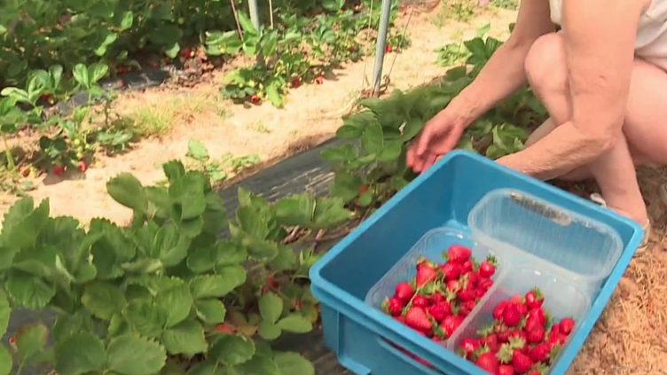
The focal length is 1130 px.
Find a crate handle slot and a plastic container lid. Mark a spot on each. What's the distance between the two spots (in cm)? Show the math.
Crate handle slot: pixel (541, 209), depth ≈ 134.7 cm
Plastic container lid: pixel (545, 233), depth ≈ 136.4 cm
Difference in the image plane ≈ 3.0 cm
Depth difference = 136.4 - 134.7 = 1.7 cm
Total distance = √(difference in the image plane² + depth difference²) = √(3.0² + 1.7²) = 3.4 cm
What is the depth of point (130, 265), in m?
1.133
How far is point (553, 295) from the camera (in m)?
1.307
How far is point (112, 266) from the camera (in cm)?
113.1
